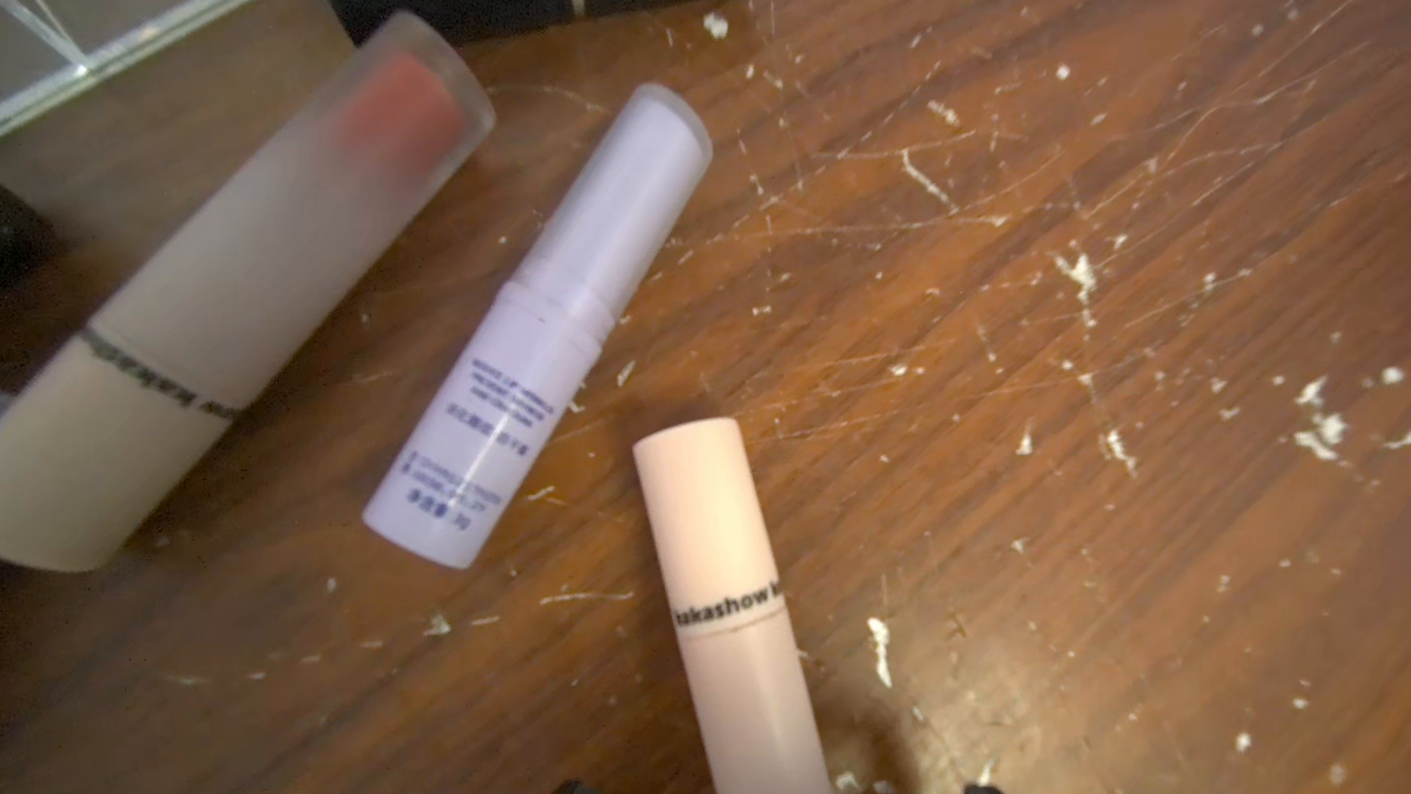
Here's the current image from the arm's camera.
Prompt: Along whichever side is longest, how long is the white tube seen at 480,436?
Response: about 8.3 centimeters

